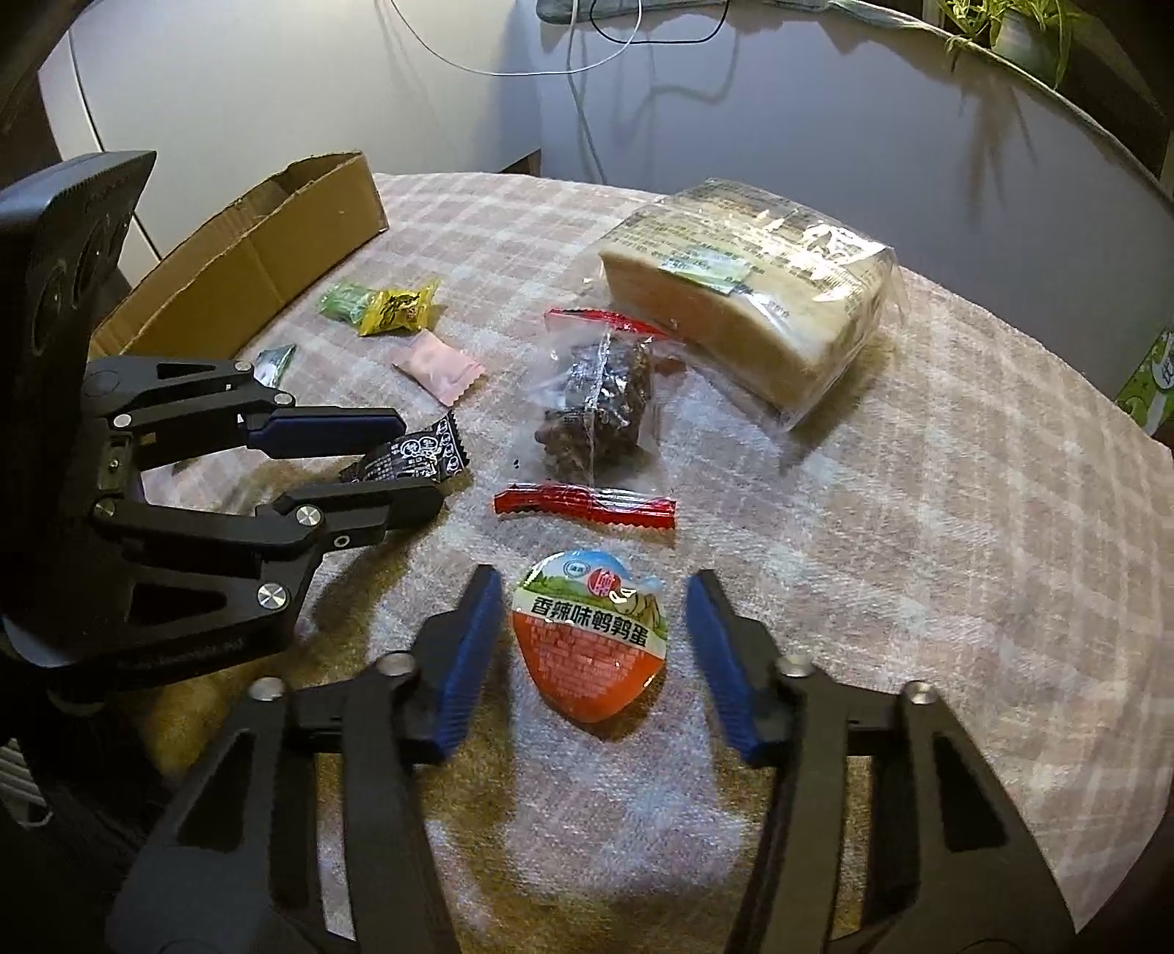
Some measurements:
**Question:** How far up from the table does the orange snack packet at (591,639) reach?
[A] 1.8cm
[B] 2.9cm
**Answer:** A

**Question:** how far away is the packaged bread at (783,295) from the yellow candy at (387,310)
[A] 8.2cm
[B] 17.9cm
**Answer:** B

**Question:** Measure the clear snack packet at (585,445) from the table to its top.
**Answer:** 2.6cm.

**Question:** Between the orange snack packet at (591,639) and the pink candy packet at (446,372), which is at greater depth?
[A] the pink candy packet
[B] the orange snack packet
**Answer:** A

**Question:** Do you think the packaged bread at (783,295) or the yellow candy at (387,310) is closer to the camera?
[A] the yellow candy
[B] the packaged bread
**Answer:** B

